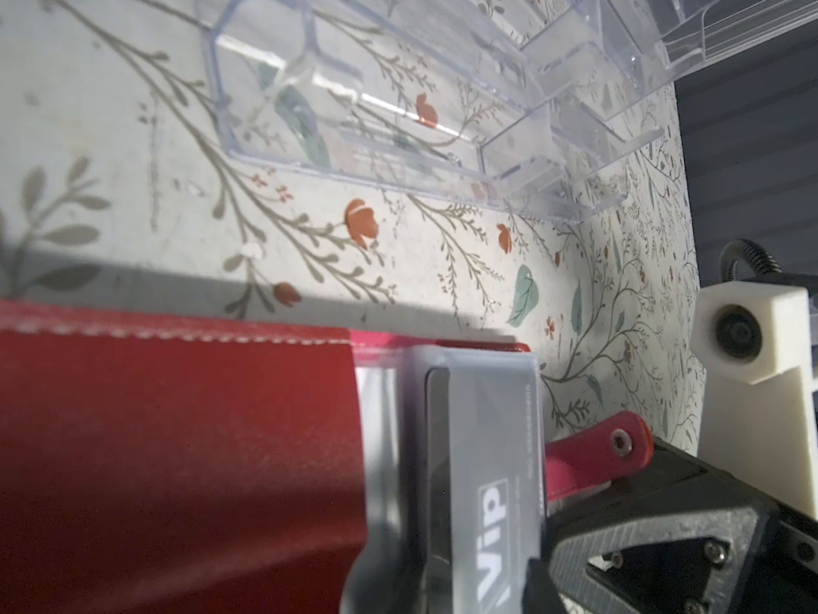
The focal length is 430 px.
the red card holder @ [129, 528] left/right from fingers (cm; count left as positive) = +4.9
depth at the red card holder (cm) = 6.1
